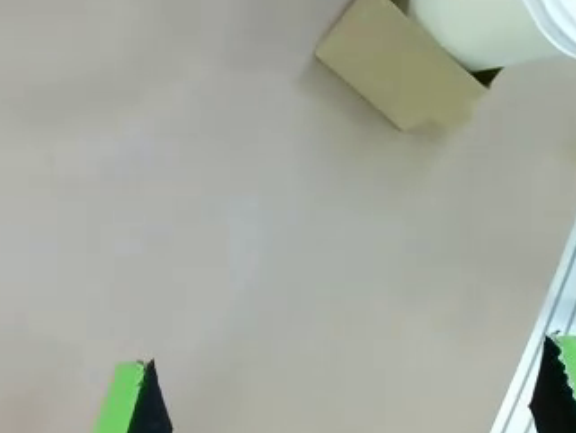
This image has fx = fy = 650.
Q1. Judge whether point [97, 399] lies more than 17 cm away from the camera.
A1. yep

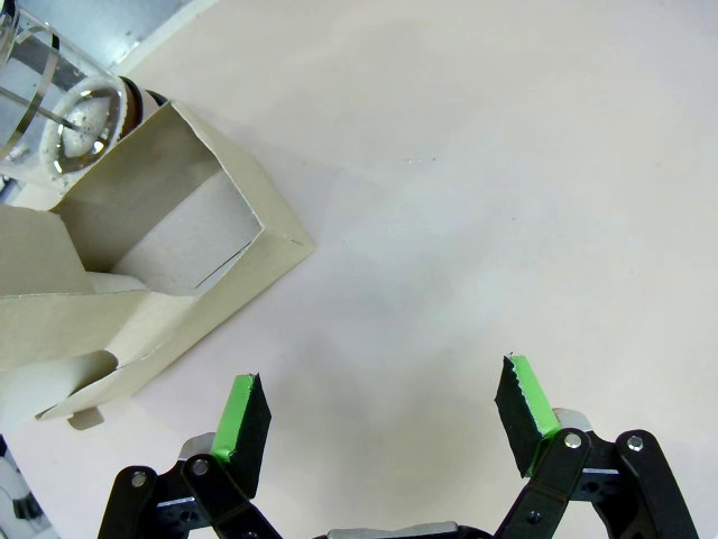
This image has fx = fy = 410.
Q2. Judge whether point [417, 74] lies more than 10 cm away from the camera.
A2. yep

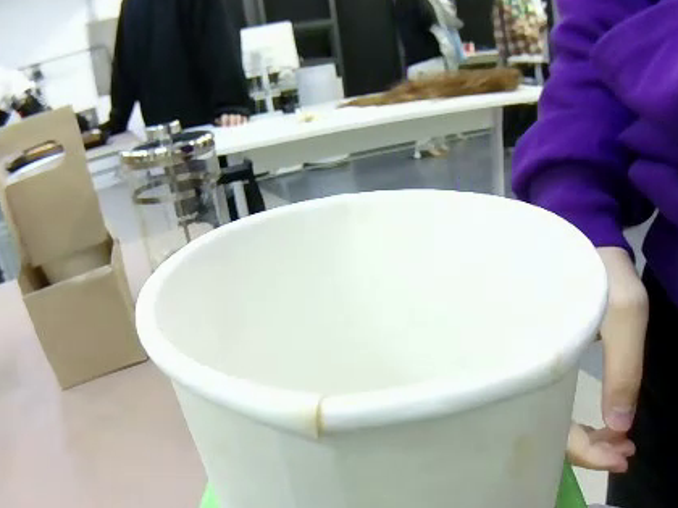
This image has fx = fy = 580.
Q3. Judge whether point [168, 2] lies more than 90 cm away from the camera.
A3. yep

